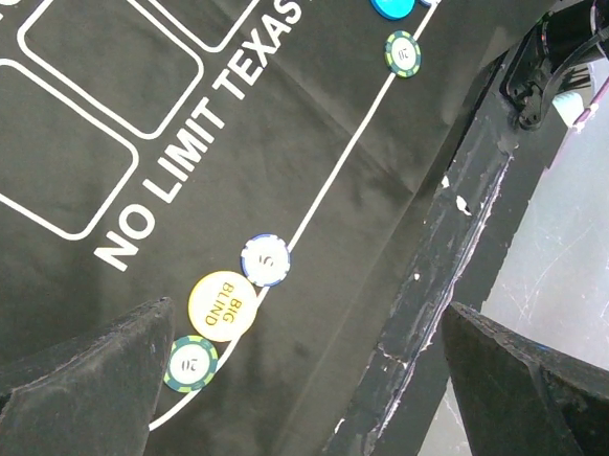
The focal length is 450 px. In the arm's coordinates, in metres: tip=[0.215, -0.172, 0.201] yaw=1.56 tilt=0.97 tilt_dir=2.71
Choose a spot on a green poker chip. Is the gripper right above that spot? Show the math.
Green poker chip: pixel (193, 365)
Where the gripper would land: (168, 275)
Offset right in the image ≈ 0.016 m
Offset up in the image ≈ -0.064 m
Image right, in the arm's axes = (cos(yaw), sin(yaw)) = (cos(1.56), sin(1.56)) = (0.011, 1.000)
Image up, in the arm's axes = (-sin(yaw), cos(yaw)) = (-1.000, 0.011)
Move = offset right * image right + offset up * image up = 0.016 * (0.011, 1.000) + (-0.064) * (-1.000, 0.011) = (0.064, 0.015) m
New position = tip + move = (0.215, -0.172) + (0.064, 0.015) = (0.279, -0.157) m
Length of the move = sqrt(0.064^2 + 0.015^2) = 0.066 m
Lined up (within 0.02 m)? 0.066 >= 0.02, so no
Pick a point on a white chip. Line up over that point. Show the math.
White chip: pixel (264, 253)
Where the gripper would land: (168, 275)
Offset right in the image ≈ 0.070 m
Offset up in the image ≈ 0.014 m
Image right, in the arm's axes = (cos(yaw), sin(yaw)) = (cos(1.56), sin(1.56)) = (0.011, 1.000)
Image up, in the arm's axes = (-sin(yaw), cos(yaw)) = (-1.000, 0.011)
Move = offset right * image right + offset up * image up = 0.070 * (0.011, 1.000) + 0.014 * (-1.000, 0.011) = (-0.013, 0.070) m
New position = tip + move = (0.215, -0.172) + (-0.013, 0.070) = (0.202, -0.102) m
Length of the move = sqrt((-0.013)^2 + 0.070^2) = 0.071 m
Lined up before the move (within 0.02 m)? 0.071 >= 0.02, so no
